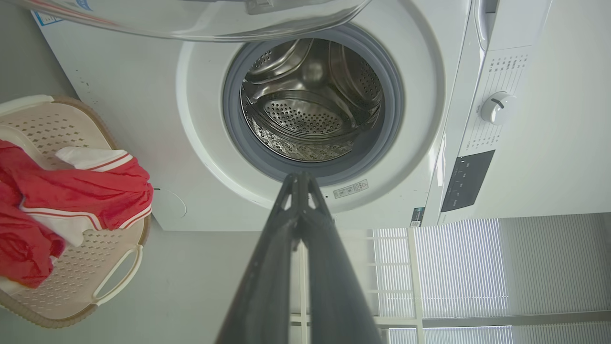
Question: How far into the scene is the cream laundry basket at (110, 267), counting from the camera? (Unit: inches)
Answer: 15.9 inches

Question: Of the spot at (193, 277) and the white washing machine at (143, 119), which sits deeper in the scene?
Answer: The spot at (193, 277)

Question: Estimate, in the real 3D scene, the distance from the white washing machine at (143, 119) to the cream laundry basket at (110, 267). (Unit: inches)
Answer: 11.2 inches

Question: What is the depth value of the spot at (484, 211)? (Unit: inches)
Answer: 22.7 inches

